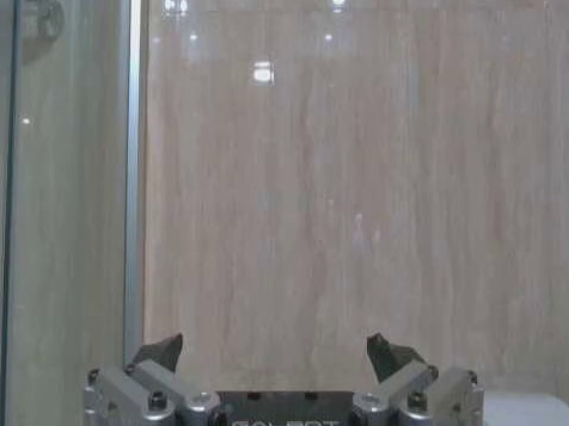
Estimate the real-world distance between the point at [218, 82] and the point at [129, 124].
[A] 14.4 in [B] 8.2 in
B
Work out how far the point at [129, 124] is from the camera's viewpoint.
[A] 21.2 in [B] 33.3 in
B
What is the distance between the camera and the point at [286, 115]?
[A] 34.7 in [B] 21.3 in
A
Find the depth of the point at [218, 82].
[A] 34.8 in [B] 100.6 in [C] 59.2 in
A
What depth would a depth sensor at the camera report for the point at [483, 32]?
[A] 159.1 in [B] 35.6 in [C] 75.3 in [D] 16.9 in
B
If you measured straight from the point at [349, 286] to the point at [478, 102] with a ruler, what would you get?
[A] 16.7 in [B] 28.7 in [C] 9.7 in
A
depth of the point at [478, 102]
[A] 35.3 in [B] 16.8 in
A
